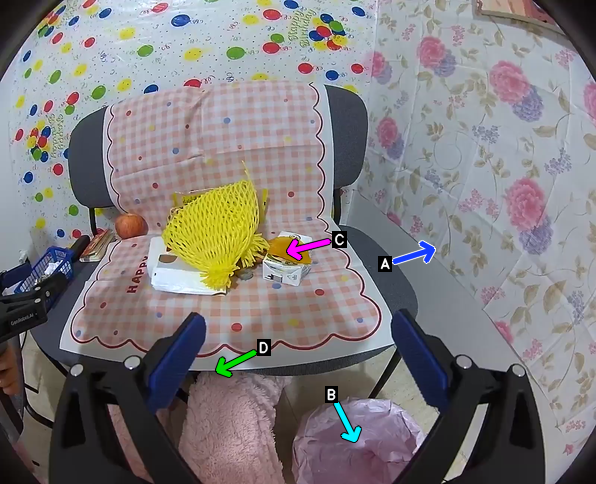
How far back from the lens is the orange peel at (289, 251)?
409 millimeters

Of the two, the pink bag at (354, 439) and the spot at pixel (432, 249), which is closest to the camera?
The pink bag at (354, 439)

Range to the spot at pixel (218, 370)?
270 millimeters

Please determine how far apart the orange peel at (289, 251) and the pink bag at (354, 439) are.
442 millimeters

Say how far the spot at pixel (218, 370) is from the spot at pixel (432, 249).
606 millimeters

